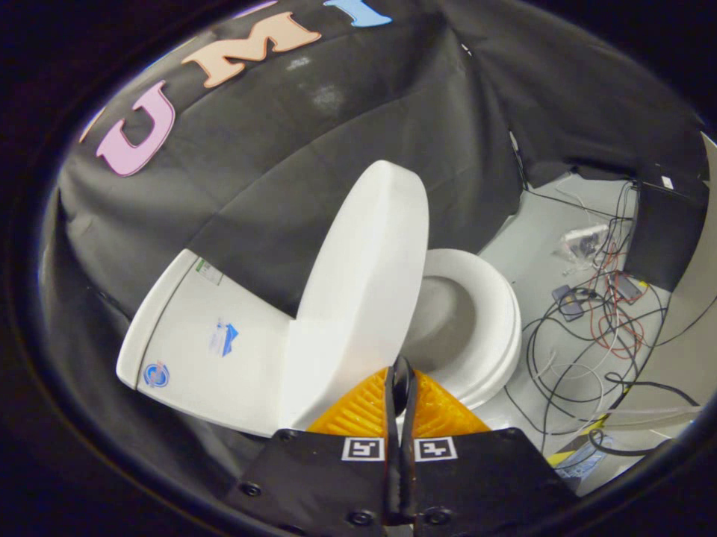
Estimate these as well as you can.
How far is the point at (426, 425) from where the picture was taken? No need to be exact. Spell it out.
Three inches
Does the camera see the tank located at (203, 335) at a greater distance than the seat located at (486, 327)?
Yes
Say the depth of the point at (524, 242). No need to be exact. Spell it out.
Thirty inches
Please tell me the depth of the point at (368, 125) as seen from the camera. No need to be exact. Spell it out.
Twenty-three inches
